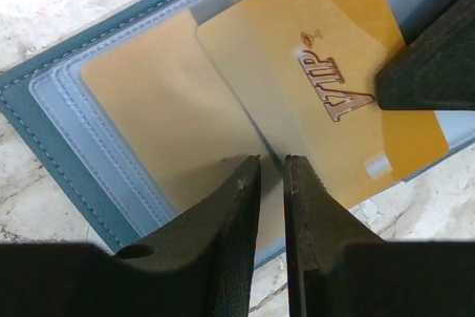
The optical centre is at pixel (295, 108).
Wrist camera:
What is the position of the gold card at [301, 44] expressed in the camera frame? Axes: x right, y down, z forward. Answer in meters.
(0.002, -0.020, 0.140)
